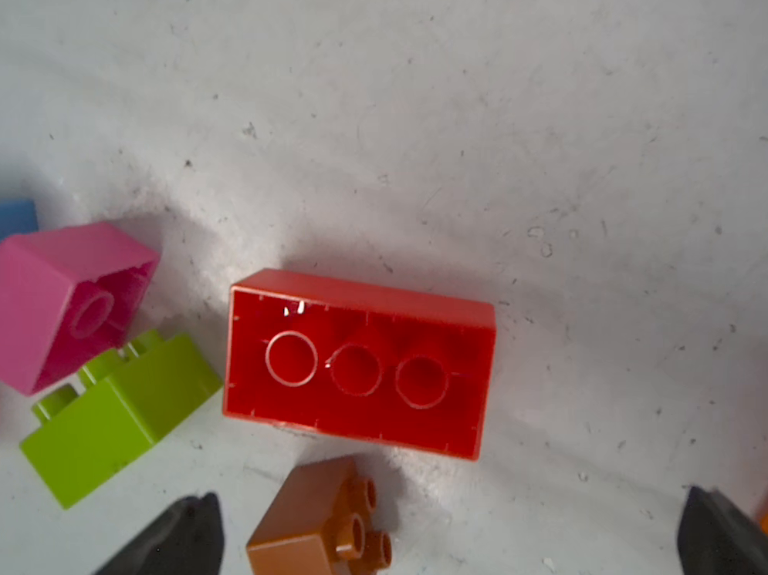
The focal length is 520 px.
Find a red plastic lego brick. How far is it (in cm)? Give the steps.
Location: (354, 360)
Edges: (229, 341), (488, 383)
Size in the image = √((488 − 229)² + (383 − 341)²) = 262 px
Physical size ≈ 6.3 cm
Depth = focal length × physical size ÷ size in the image = 520 × 6.3 ÷ 262 = 12.5 cm
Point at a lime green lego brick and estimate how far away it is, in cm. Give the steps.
Location: (149, 382)
Edges: (83, 367), (147, 448)
Size in the image = √((147 − 83)² + (448 − 367)²) = 103 px
Physical size ≈ 2.4 cm
Depth = focal length × physical size ÷ size in the image = 520 × 2.4 ÷ 103 = 12.1 cm
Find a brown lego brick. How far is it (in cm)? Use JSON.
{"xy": [319, 553], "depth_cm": 12.1}
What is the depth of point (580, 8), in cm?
13.2
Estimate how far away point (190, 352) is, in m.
0.146
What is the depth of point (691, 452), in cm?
14.3
